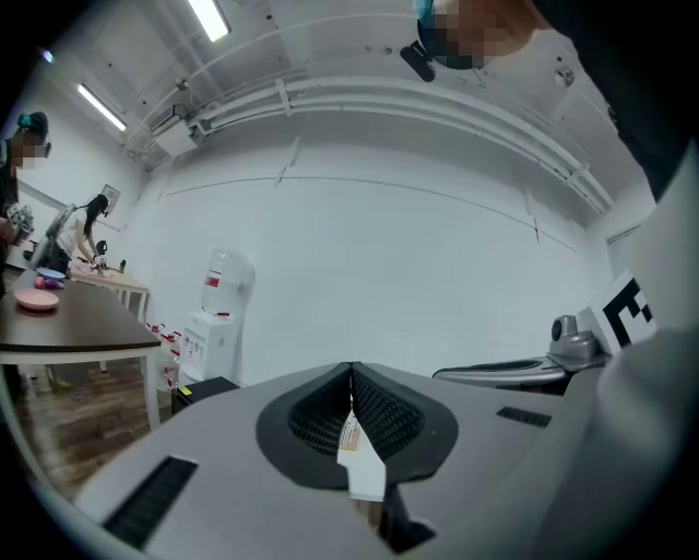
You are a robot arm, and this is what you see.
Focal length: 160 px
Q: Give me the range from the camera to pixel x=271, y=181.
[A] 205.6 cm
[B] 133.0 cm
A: B
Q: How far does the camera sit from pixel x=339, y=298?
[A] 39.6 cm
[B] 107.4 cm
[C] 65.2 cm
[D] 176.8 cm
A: B
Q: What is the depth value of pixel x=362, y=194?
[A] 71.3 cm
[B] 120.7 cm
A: B
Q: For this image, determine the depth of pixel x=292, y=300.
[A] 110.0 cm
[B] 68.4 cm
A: A
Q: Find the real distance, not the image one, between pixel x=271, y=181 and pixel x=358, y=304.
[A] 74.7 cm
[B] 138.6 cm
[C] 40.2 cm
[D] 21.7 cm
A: B
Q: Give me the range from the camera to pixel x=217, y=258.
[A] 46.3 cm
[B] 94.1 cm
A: B
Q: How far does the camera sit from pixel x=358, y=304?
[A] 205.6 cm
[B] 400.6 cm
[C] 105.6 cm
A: C
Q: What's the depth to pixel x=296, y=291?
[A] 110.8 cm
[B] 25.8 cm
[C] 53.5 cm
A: A
